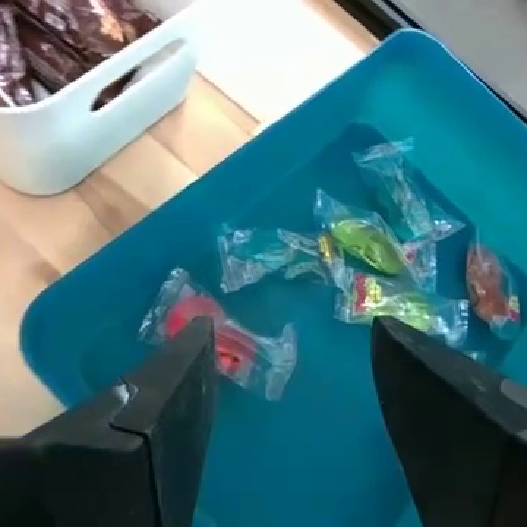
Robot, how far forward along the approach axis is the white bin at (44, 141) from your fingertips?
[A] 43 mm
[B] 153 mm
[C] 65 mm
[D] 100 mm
D

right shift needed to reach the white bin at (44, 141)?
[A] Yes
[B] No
B

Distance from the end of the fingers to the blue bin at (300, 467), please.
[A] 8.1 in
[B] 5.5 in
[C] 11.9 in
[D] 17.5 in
B

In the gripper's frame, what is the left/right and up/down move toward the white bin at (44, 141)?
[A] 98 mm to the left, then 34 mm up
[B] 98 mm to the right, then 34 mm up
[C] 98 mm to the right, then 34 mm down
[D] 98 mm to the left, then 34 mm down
A

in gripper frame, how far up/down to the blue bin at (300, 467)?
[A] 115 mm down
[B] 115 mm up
A

